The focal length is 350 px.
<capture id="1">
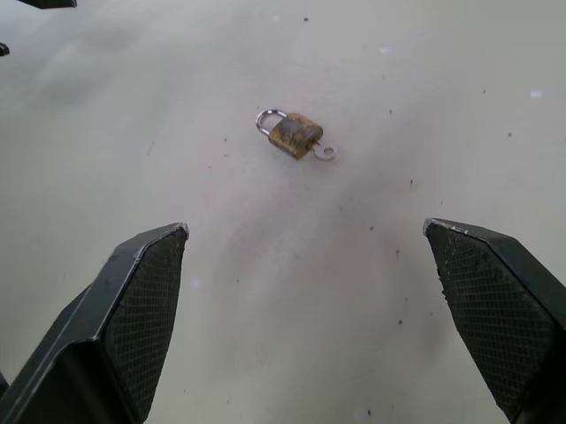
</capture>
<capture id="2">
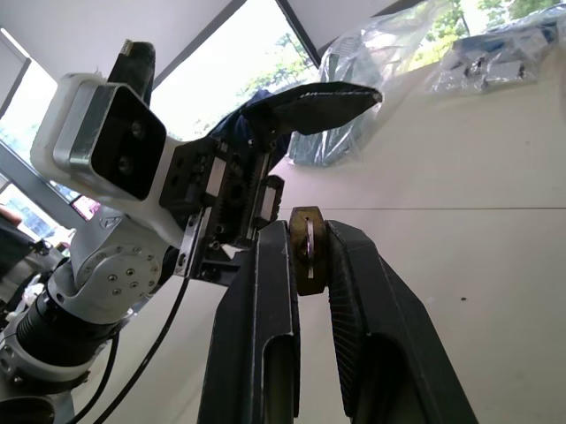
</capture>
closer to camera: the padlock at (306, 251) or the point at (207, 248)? padlock at (306, 251)
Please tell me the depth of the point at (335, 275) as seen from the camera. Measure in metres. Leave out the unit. 0.082
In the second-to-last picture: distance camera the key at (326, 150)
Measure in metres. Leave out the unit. 0.194
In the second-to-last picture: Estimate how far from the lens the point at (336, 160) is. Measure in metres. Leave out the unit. 0.189
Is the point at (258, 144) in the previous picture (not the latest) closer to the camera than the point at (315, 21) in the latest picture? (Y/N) Y
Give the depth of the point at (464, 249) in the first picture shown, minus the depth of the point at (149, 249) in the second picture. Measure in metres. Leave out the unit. -0.134
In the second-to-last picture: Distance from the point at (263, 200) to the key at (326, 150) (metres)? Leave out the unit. 0.045
